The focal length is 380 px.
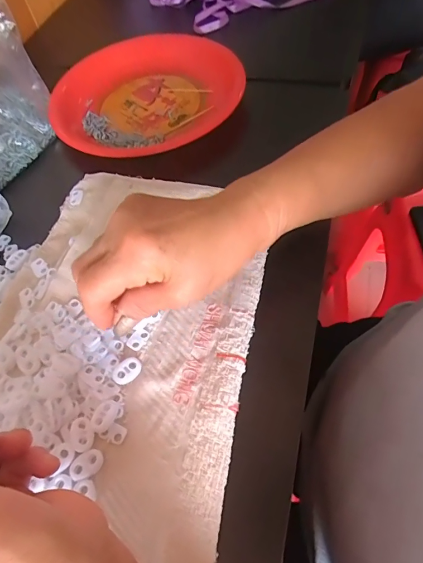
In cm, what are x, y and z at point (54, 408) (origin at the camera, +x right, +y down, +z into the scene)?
(-10.9, 8.8, 26.3)

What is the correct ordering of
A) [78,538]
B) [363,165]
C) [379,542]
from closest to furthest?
1. [78,538]
2. [379,542]
3. [363,165]

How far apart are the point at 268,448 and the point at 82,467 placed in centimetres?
43.2

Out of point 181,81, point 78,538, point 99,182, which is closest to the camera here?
point 78,538

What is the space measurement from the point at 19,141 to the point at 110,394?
319mm

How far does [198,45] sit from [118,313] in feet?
1.297

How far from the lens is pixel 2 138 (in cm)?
41.6

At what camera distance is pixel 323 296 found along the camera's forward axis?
1134 millimetres

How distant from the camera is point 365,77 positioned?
1071mm

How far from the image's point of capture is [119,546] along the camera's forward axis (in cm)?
17.9

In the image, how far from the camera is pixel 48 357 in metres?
0.283

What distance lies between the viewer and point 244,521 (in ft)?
1.867

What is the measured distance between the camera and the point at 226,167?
58.1cm

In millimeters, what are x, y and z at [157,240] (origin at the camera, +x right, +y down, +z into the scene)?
(-30, -23, 210)

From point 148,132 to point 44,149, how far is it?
0.415ft

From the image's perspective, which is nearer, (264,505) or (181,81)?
(181,81)

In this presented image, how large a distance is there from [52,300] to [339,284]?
90.5 centimetres

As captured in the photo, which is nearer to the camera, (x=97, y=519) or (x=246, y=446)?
(x=97, y=519)

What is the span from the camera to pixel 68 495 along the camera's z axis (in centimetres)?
20.1

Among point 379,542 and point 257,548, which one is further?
point 257,548

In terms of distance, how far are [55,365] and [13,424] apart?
46mm

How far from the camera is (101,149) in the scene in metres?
0.403

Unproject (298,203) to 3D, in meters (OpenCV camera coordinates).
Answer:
(0.058, -0.052, 0.251)
